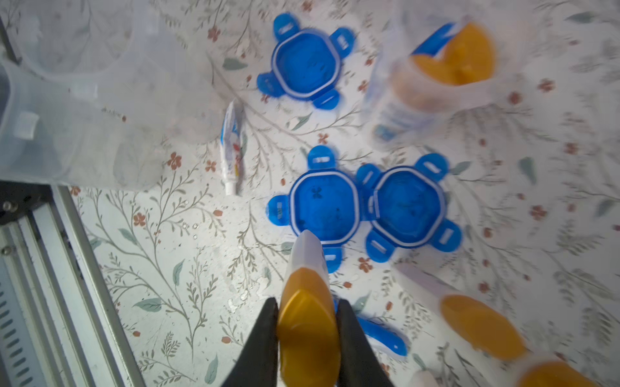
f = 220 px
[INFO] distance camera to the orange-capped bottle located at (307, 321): 7.4 centimetres
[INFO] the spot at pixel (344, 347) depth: 7.0 centimetres
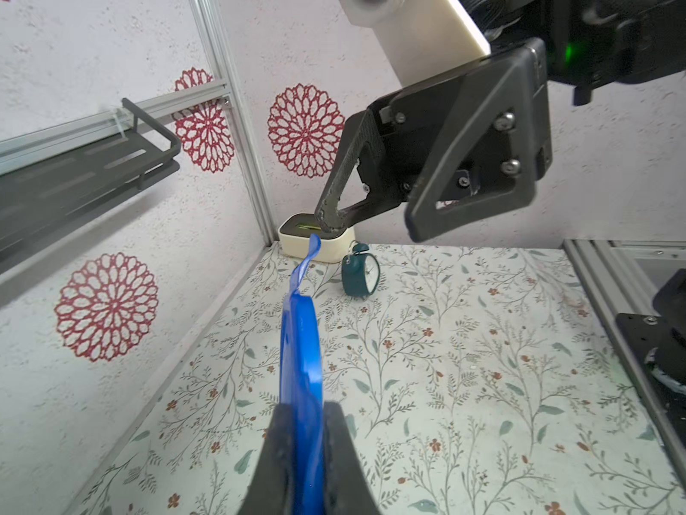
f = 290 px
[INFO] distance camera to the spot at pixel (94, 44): 39.4 centimetres
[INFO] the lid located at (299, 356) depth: 8.2 centimetres
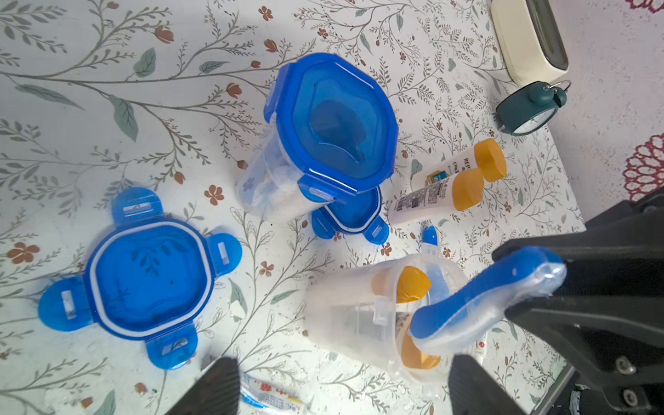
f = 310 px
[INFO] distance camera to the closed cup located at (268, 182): 22.7 centimetres
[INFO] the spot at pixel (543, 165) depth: 58.0 centimetres
